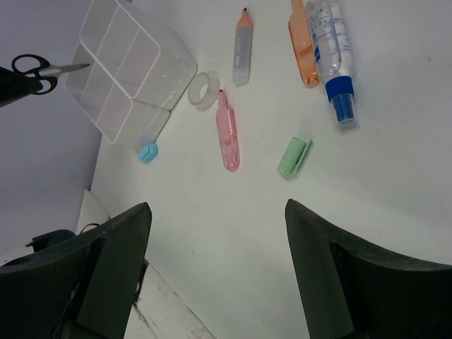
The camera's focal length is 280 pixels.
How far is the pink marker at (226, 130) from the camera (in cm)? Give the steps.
Real span ≈ 2.4 cm
Endpoints: (218, 132), (236, 129)
Span in the image = √((236 − 218)² + (132 − 129)²) = 18 px
Distance = focal length × real span ÷ span in the image = 280 × 2.4 ÷ 18 = 37.3 cm
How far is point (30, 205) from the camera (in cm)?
68.4
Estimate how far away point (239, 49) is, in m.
0.36
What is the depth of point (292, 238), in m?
0.14
